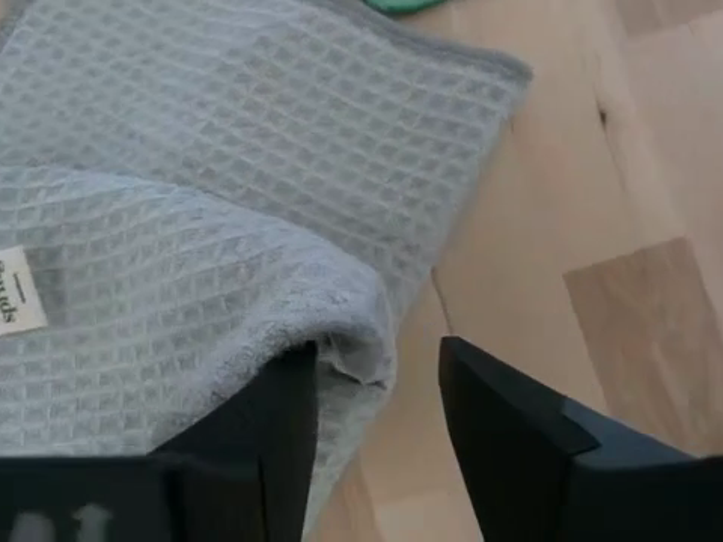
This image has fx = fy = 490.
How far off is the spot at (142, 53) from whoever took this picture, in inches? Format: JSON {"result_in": 6.8}
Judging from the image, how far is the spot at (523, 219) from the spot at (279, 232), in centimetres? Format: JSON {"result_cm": 8.9}
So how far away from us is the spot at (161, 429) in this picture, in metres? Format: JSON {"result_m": 0.129}
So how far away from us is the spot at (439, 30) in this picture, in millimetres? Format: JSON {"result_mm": 182}
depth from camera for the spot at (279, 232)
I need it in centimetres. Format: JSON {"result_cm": 13.8}
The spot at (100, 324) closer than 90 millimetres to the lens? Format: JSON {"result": false}
